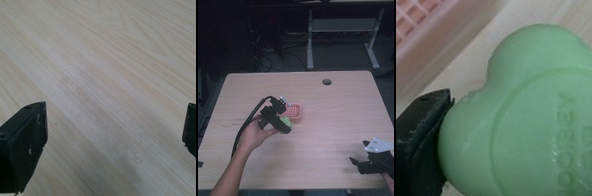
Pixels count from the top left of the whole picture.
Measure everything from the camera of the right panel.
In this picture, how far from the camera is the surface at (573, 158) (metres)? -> It's about 0.069 m away.
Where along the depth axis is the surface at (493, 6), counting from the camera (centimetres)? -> About 19.6 cm.
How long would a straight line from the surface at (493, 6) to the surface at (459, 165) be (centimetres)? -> About 14.4 cm, straight-line.
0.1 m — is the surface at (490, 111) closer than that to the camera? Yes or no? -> Yes.
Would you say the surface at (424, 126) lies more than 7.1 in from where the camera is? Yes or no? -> No.
